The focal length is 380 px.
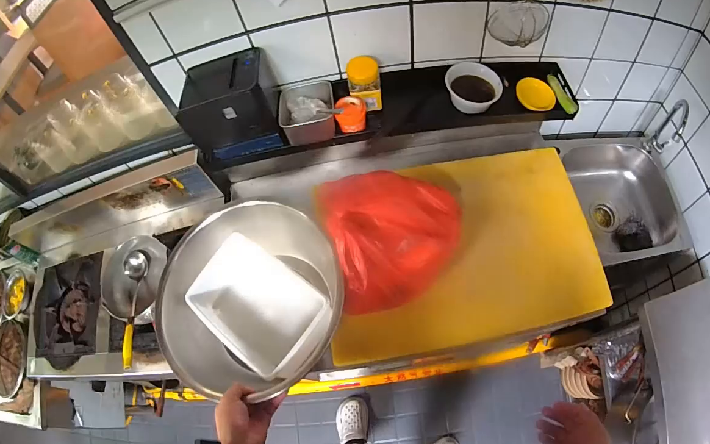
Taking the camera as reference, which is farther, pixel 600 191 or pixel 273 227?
pixel 600 191

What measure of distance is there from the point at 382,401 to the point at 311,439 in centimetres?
31.7

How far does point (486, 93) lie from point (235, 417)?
2.401 feet

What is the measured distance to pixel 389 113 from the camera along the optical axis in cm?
74.1

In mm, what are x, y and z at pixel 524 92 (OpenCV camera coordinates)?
(354, -275, 697)

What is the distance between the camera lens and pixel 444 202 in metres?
0.657

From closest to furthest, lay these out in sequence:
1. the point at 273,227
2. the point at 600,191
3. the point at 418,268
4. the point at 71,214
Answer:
the point at 418,268, the point at 273,227, the point at 71,214, the point at 600,191

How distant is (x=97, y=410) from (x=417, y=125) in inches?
53.24

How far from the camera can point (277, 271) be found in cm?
66.7

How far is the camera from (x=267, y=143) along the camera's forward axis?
708 mm

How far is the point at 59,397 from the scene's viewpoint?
811mm

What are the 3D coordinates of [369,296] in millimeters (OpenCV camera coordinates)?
(26, 129, 648)

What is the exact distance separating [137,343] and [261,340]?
1.181 feet

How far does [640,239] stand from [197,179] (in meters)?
1.172

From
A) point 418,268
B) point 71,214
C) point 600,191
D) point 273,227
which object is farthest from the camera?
point 600,191

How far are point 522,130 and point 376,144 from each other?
0.363 m

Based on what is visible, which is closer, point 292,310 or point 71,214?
point 292,310

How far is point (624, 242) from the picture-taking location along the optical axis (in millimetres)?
827

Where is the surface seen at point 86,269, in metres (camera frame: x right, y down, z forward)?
(-0.762, 0.118, 0.860)

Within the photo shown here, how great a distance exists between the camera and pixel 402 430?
1.245 meters

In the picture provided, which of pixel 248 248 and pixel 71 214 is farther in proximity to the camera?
pixel 71 214

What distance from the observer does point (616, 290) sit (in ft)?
3.699

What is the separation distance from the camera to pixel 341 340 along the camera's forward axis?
0.663m
